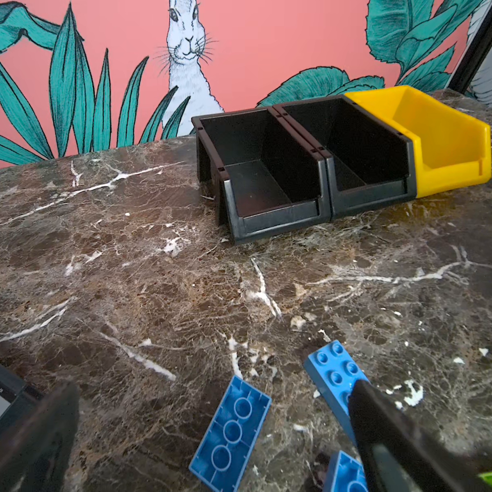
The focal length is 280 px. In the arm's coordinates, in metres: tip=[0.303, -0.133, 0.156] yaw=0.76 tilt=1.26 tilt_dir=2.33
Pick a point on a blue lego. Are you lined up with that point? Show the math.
Blue lego: pixel (225, 448)
Going straight down, the gripper lands at: (209, 466)
Gap right in the image ≈ 0.011 m
Gap up in the image ≈ 0.009 m
Image right, in the arm's axes = (cos(yaw), sin(yaw)) = (cos(0.76), sin(0.76)) = (0.725, 0.689)
Image up, in the arm's axes = (-sin(yaw), cos(yaw)) = (-0.689, 0.725)
Move = gap right × image right + gap up × image up = 0.011 × (0.725, 0.689) + 0.009 × (-0.689, 0.725) = (0.002, 0.014) m
Goal = tip + move = (0.303, -0.133) + (0.002, 0.014) = (0.305, -0.119) m
Length of the move = √(0.002² + 0.014²) = 0.014 m
Lined up (within 0.02 m)? 0.014 < 0.02, so yes
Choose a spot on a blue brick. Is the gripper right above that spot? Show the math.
Blue brick: pixel (331, 367)
Going straight down, the gripper lands at: (209, 466)
Gap right in the image ≈ 0.100 m
Gap up in the image ≈ 0.057 m
Image right, in the arm's axes = (cos(yaw), sin(yaw)) = (cos(0.76), sin(0.76)) = (0.725, 0.689)
Image up, in the arm's axes = (-sin(yaw), cos(yaw)) = (-0.689, 0.725)
Move = gap right × image right + gap up × image up = 0.100 × (0.725, 0.689) + 0.057 × (-0.689, 0.725) = (0.033, 0.110) m
Goal = tip + move = (0.303, -0.133) + (0.033, 0.110) = (0.336, -0.023) m
Length of the move = √(0.033² + 0.110²) = 0.115 m
Lined up (within 0.02 m)? 0.115 ≥ 0.02, so no
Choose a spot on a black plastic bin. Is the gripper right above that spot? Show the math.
Black plastic bin: pixel (260, 162)
Going straight down, the gripper lands at: (209, 466)
Gap right in the image ≈ 0.087 m
Gap up in the image ≈ 0.360 m
Image right, in the arm's axes = (cos(yaw), sin(yaw)) = (cos(0.76), sin(0.76)) = (0.725, 0.689)
Image up, in the arm's axes = (-sin(yaw), cos(yaw)) = (-0.689, 0.725)
Move = gap right × image right + gap up × image up = 0.087 × (0.725, 0.689) + 0.360 × (-0.689, 0.725) = (-0.185, 0.321) m
Goal = tip + move = (0.303, -0.133) + (-0.185, 0.321) = (0.118, 0.188) m
Length of the move = √((-0.185)² + 0.321²) = 0.370 m
Lined up (within 0.02 m)? 0.370 ≥ 0.02, so no
